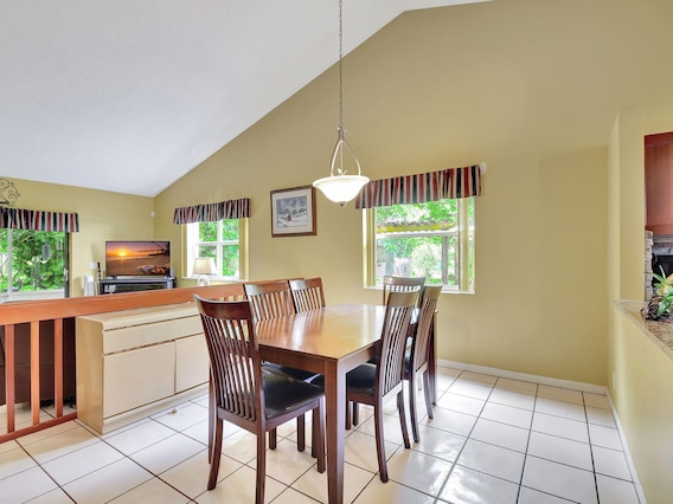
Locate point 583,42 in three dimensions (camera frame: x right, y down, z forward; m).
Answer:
(2.07, -1.77, 2.83)

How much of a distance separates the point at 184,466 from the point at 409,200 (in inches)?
117

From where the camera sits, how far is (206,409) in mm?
2687

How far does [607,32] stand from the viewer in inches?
108

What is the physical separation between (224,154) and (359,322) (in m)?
4.20

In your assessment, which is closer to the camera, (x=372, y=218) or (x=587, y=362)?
(x=587, y=362)

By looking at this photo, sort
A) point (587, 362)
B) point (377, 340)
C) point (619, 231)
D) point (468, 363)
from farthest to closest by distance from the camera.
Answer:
point (468, 363)
point (587, 362)
point (619, 231)
point (377, 340)

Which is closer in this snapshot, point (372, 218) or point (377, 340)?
point (377, 340)

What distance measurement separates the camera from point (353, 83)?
4101 millimetres

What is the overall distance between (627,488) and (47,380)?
382cm

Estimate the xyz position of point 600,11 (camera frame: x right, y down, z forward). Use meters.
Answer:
(2.16, -1.98, 2.77)

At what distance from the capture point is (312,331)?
6.86 feet

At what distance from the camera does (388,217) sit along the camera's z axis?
13.1ft

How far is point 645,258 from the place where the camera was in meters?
2.34

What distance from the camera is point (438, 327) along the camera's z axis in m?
3.56

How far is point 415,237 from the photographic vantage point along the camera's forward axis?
382 centimetres

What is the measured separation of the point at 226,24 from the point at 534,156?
10.3ft

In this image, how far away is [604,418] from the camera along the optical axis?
247 centimetres

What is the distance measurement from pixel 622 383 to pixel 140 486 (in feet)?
9.72

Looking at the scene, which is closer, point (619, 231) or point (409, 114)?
point (619, 231)

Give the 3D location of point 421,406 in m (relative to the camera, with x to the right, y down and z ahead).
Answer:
(0.68, 1.24, 2.71)

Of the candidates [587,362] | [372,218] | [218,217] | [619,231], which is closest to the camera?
[619,231]

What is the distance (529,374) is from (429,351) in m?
1.19
